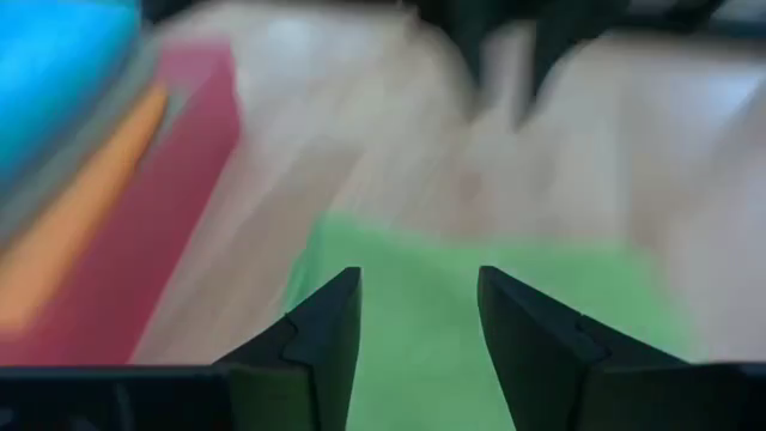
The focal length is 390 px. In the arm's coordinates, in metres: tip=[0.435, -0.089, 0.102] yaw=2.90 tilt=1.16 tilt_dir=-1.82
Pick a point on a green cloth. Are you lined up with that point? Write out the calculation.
Green cloth: pixel (426, 387)
Going straight down, the gripper lands at: (401, 417)
Gap right in the picture: about 0.012 m
Gap up in the picture: about 0.014 m
Picture right, in the arm's axes = (cos(yaw), sin(yaw)) = (cos(2.90), sin(2.90)) = (-0.971, 0.239)
Picture up, in the arm's axes = (-sin(yaw), cos(yaw)) = (-0.239, -0.971)
Move = gap right * picture right + gap up * picture up = 0.012 * (-0.971, 0.239) + 0.014 * (-0.239, -0.971) = (-0.015, -0.011) m
Goal = tip + move = (0.435, -0.089) + (-0.015, -0.011) = (0.420, -0.100) m
Distance to move = sqrt((-0.015)^2 + (-0.011)^2) = 0.019 m
Lined up (within 0.02 m)? 0.019 < 0.02, so yes
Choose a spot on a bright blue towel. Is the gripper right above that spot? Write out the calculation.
Bright blue towel: pixel (67, 40)
Going straight down, the gripper lands at: (401, 417)
Gap right in the picture: about -0.193 m
Gap up in the picture: about 0.161 m
Picture right, in the arm's axes = (cos(yaw), sin(yaw)) = (cos(2.90), sin(2.90)) = (-0.971, 0.239)
Picture up, in the arm's axes = (-sin(yaw), cos(yaw)) = (-0.239, -0.971)
Move = gap right * picture right + gap up * picture up = -0.193 * (-0.971, 0.239) + 0.161 * (-0.239, -0.971) = (0.149, -0.202) m
Goal = tip + move = (0.435, -0.089) + (0.149, -0.202) = (0.584, -0.291) m
Distance to move = sqrt(0.149^2 + (-0.202)^2) = 0.251 m
Lined up (within 0.02 m)? 0.251 >= 0.02, so no
